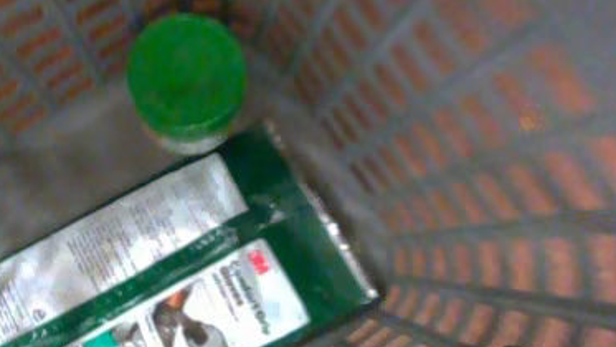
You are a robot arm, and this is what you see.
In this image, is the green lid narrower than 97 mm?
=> yes
